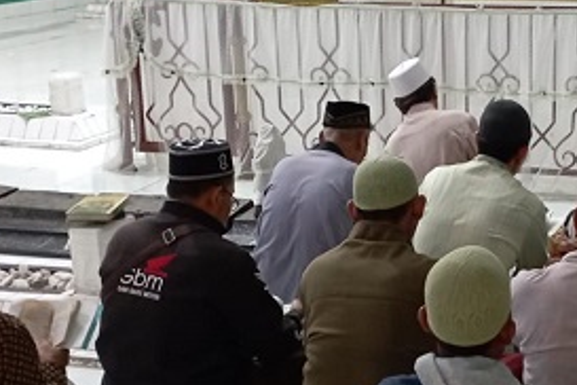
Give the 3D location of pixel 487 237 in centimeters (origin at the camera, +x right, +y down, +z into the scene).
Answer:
(61, 14, 356)

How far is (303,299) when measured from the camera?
10.5 feet

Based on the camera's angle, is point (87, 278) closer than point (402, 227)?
No

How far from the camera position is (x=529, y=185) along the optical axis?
6.16 metres

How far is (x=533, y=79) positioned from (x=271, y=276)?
2.31 m

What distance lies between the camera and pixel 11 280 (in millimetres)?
5163

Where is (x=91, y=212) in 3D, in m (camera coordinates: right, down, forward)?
(-0.76, 0.08, 4.71)

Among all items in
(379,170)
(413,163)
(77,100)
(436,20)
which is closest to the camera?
(379,170)

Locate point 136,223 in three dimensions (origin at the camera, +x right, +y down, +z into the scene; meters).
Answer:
(-0.44, 0.09, 3.46)

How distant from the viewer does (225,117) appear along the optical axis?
659 centimetres

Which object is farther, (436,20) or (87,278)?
(436,20)

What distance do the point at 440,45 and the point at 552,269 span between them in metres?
3.36

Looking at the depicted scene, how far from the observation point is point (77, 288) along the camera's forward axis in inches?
189

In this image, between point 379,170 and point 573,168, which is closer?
point 379,170

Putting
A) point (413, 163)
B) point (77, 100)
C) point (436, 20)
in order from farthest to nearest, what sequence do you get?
1. point (77, 100)
2. point (436, 20)
3. point (413, 163)

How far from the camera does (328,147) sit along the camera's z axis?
14.2 ft

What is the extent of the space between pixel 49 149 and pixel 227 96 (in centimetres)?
165

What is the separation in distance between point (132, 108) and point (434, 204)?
3.50 meters

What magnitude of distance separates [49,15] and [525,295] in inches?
512

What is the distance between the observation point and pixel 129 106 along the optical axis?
6889 millimetres

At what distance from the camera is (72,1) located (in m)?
15.8

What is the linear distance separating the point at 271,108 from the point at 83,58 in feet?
18.7

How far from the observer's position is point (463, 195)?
3653 millimetres
